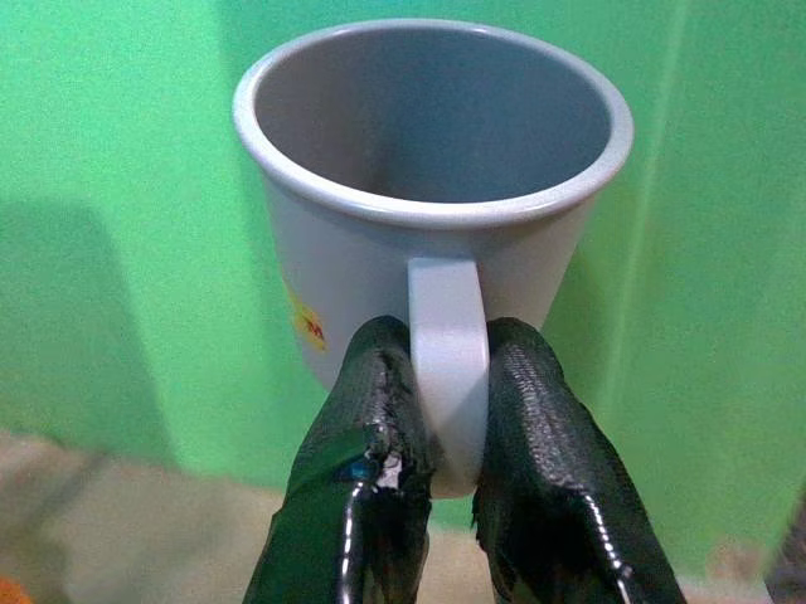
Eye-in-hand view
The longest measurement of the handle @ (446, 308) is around 3.8 centimeters.
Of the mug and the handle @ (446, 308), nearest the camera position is the handle.
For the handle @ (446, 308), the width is 1.0 centimeters.
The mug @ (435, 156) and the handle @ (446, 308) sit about 10.0 centimeters from each other.
